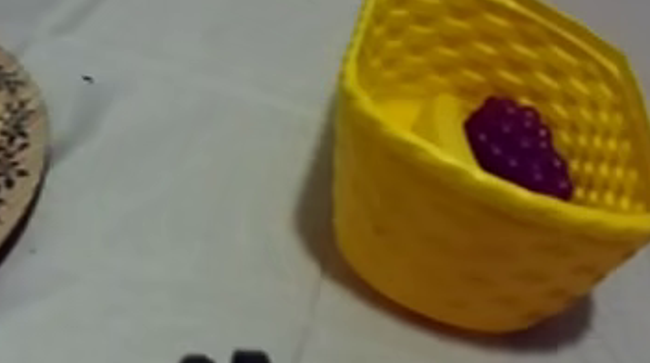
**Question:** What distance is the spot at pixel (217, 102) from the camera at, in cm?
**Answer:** Its depth is about 45.7 cm.

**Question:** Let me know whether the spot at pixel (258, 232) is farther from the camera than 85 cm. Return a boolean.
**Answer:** false

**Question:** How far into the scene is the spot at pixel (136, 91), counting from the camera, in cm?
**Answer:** It's 44.6 cm away.

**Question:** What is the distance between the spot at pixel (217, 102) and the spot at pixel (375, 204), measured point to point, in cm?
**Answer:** Approximately 16.7 cm.

